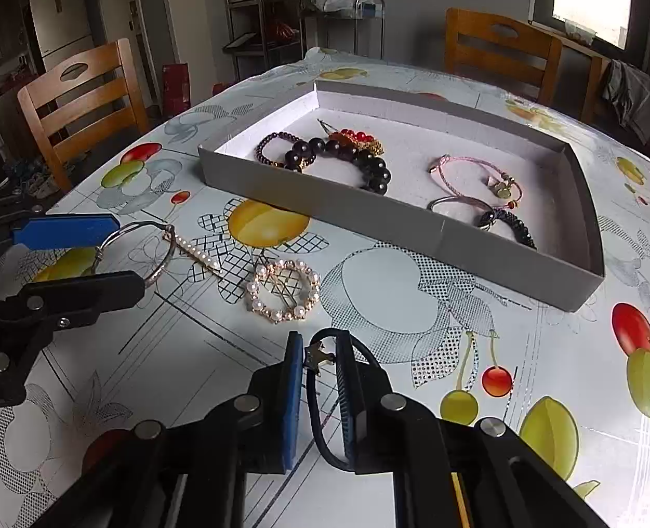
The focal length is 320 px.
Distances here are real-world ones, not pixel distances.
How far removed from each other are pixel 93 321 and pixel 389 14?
55.57 inches

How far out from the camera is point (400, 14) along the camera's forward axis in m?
0.968

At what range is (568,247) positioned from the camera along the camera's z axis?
0.188 metres

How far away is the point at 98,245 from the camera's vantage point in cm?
14.0

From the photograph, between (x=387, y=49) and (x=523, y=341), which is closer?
(x=523, y=341)

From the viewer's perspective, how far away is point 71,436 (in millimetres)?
112

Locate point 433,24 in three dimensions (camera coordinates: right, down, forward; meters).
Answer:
(0.432, -0.934, 0.937)

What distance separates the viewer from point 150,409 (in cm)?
12.8

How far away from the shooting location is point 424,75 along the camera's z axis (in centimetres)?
46.7

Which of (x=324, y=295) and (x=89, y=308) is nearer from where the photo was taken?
(x=89, y=308)

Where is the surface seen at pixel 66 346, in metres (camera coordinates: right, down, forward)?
(-0.163, 0.052, 0.148)

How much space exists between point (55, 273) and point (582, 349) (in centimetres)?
37.7

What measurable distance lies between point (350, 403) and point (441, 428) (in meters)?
0.026

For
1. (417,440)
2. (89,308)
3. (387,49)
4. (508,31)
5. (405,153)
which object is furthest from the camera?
(387,49)

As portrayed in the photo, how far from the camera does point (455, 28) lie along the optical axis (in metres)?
0.797

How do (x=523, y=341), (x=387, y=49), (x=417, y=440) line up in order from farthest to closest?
(x=387, y=49) > (x=523, y=341) > (x=417, y=440)

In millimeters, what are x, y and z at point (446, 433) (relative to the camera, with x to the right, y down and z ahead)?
(32, 44, 70)

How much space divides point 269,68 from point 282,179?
2.441 m

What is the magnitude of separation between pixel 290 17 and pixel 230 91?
2.391 metres

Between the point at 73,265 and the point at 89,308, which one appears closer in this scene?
the point at 89,308

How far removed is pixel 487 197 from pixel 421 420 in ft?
0.692

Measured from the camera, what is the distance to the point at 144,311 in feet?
0.548

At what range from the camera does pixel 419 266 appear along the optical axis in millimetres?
186
